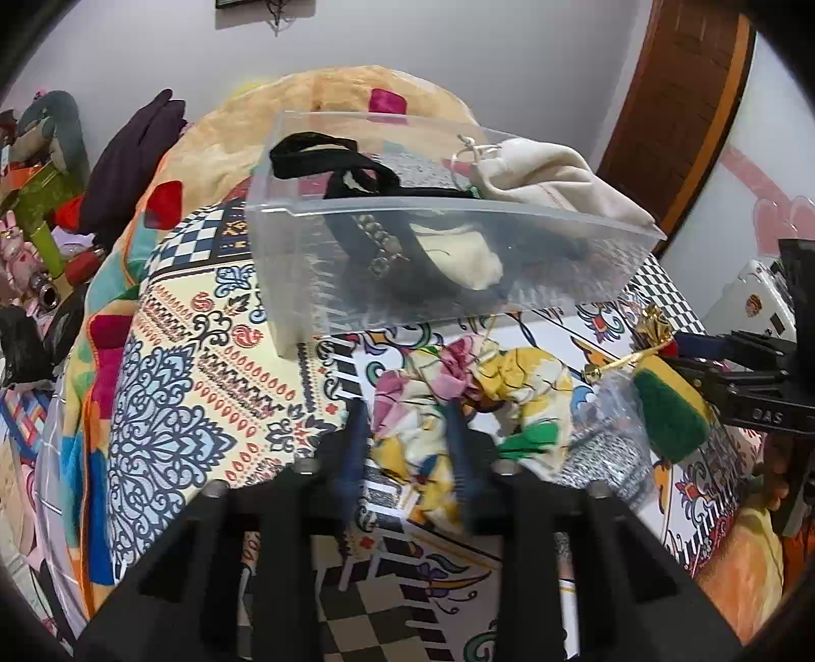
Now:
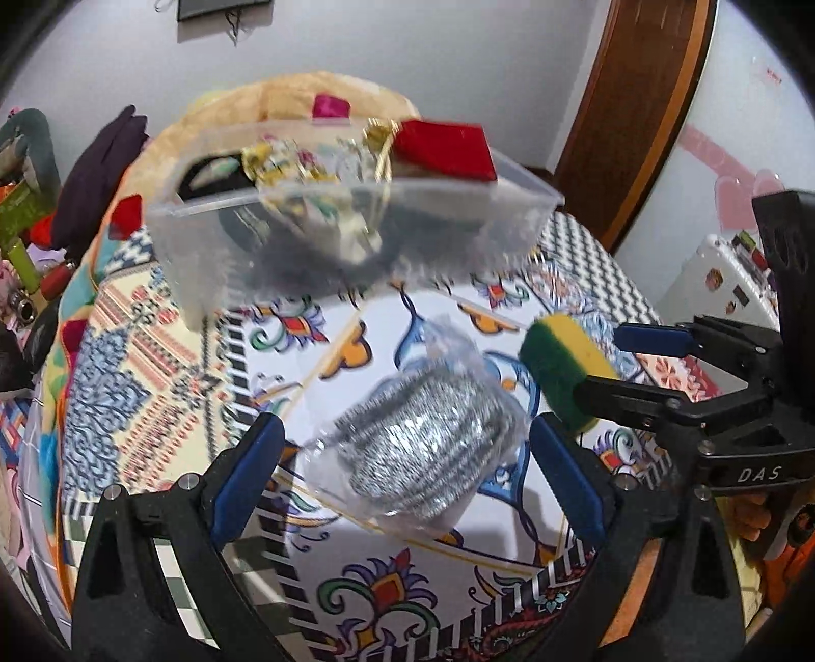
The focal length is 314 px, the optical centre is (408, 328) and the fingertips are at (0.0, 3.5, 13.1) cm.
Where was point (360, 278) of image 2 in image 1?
[477, 304]
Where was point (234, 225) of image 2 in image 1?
[350, 233]
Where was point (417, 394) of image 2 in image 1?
[593, 442]
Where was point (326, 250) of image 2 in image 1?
[451, 272]
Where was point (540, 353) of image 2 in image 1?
[651, 400]
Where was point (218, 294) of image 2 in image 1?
[316, 315]
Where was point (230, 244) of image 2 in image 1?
[339, 255]
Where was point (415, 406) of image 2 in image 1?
[592, 452]
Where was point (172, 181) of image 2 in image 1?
[265, 169]
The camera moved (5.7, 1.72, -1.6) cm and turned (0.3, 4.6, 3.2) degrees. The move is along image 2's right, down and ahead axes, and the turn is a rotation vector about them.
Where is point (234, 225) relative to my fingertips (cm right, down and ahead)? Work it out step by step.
Match in image 1: (350, 233)
Lens distortion: too large to triangulate
Depth ~ 12.3 cm
Right of the camera ~ -8.0 cm
Down from the camera ~ -4.8 cm
Offset = (right, down, depth) - fingertips = (-8.0, -4.8, 12.3) - (0.0, 3.5, 13.1) = (-8.0, -8.3, -0.8) cm
Would the fingertips close on that exact spot? no
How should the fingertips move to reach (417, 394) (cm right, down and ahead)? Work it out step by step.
Match in image 1: (593, 442)
Lens distortion: too large to triangulate
Depth ~ 12.3 cm
Right of the camera = (x - centre x) * depth / focal length = (417 - 408) * 12.3 / 314 = 0.4 cm
Down from the camera = (y - centre y) * depth / focal length = (394 - 328) * 12.3 / 314 = 2.6 cm
Offset = (right, down, depth) - fingertips = (0.4, 2.6, 12.3) - (0.0, 3.5, 13.1) = (0.4, -0.9, -0.8) cm
Would the fingertips close on that exact spot? maybe
